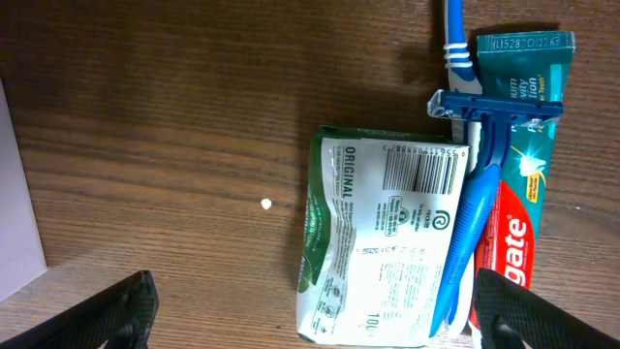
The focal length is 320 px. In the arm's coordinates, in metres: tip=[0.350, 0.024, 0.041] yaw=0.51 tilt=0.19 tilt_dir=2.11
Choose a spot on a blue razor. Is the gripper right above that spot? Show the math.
Blue razor: pixel (500, 112)
Where the gripper would land: (307, 238)
Error right in the image ≈ 0.066 m
Error up in the image ≈ 0.051 m
Image right, in the arm's axes = (cos(yaw), sin(yaw)) = (cos(0.51), sin(0.51)) = (0.873, 0.488)
Image up, in the arm's axes = (-sin(yaw), cos(yaw)) = (-0.488, 0.873)
Move = error right × image right + error up × image up = 0.066 × (0.873, 0.488) + 0.051 × (-0.488, 0.873) = (0.033, 0.077) m
Goal = tip + move = (0.350, 0.024) + (0.033, 0.077) = (0.383, 0.101) m
Distance to move = √(0.033² + 0.077²) = 0.084 m
Lined up (within 0.02 m)? 0.084 ≥ 0.02, so no
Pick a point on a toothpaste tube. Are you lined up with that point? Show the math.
Toothpaste tube: pixel (524, 58)
Where the gripper would land: (307, 238)
Error right in the image ≈ 0.083 m
Error up in the image ≈ 0.070 m
Image right, in the arm's axes = (cos(yaw), sin(yaw)) = (cos(0.51), sin(0.51)) = (0.873, 0.488)
Image up, in the arm's axes = (-sin(yaw), cos(yaw)) = (-0.488, 0.873)
Move = error right × image right + error up × image up = 0.083 × (0.873, 0.488) + 0.070 × (-0.488, 0.873) = (0.038, 0.102) m
Goal = tip + move = (0.350, 0.024) + (0.038, 0.102) = (0.388, 0.126) m
Distance to move = √(0.038² + 0.102²) = 0.109 m
Lined up (within 0.02 m)? 0.109 ≥ 0.02, so no
